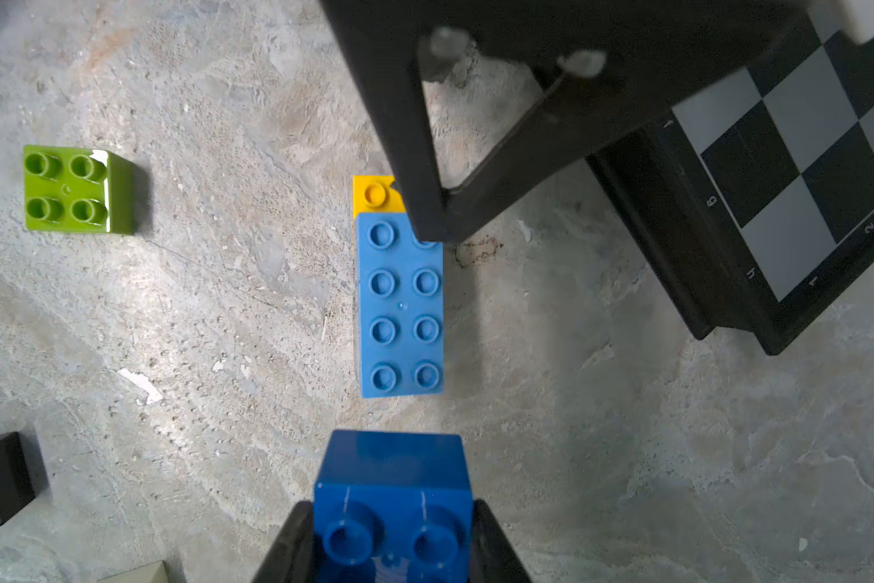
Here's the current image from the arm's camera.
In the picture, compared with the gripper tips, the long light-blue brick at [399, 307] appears higher.
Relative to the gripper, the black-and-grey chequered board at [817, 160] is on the right.
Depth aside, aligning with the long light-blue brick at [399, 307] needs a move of 0 cm right and 2 cm up.
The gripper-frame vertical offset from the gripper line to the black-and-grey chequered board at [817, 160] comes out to 6 cm up.
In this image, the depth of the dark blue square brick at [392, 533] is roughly 8 cm.
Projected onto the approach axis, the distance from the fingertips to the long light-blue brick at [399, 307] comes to 6 cm.
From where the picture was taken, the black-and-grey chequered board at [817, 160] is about 19 cm away.
